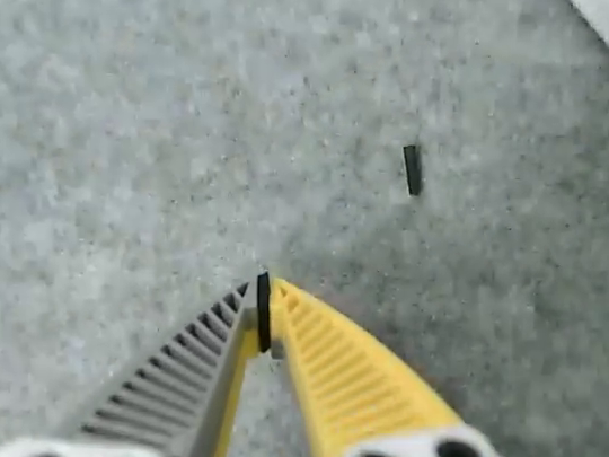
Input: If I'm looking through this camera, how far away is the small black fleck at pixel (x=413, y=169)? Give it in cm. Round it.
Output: Around 13 cm
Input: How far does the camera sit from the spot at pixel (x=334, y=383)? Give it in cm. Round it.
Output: Around 10 cm
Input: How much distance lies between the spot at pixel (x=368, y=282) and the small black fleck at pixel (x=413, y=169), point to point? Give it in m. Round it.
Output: Around 0.03 m
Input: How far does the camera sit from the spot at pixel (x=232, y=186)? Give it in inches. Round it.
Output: Around 5 in
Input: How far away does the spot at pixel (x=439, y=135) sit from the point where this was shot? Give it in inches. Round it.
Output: Around 5 in
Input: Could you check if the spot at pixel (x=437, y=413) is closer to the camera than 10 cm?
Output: Yes
